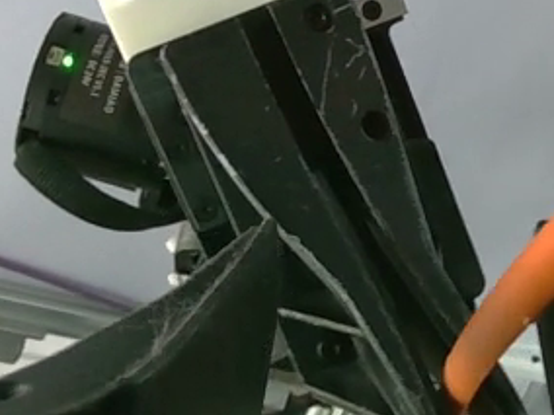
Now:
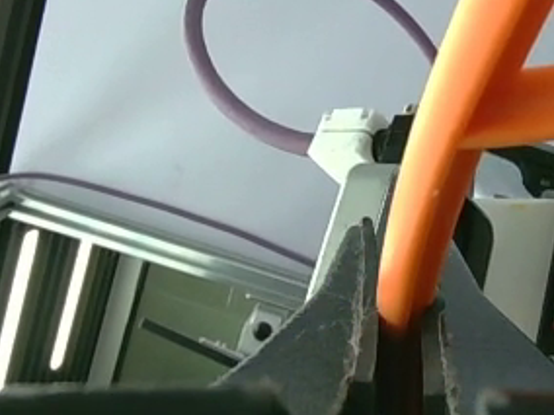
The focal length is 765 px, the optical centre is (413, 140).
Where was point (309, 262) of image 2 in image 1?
[21, 267]
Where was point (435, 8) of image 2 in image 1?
out of view
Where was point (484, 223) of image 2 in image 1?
moved
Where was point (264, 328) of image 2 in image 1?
out of view
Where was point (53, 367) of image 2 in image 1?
out of view
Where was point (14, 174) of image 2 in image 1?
out of view
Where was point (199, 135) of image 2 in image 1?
out of view
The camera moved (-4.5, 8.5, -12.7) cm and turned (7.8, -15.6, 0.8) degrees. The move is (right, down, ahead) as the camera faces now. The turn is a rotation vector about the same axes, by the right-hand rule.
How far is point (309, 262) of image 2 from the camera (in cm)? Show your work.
Same point in image 1: (21, 267)
Lens distortion: small
Without the rotation = (21, 267) rotated by (-7.8, 15.6, -0.8) degrees = (252, 364)
Disparity in y = 364 - 262 = 102 px
Pixels from centre = 364 - 140 = 224 px
Depth = (focal length · move down - pixels from centre · move ahead) / disparity = (765 · 8.5 - 224 · (-12.7)) / 102 = (6502.5 - (-2844.8)) / 102 = 9347.3 / 102 = 91.6 cm
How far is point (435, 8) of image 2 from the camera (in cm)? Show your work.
Same point in image 1: out of view, so can't triangulate
Depth by eye ≈ 85.5 cm
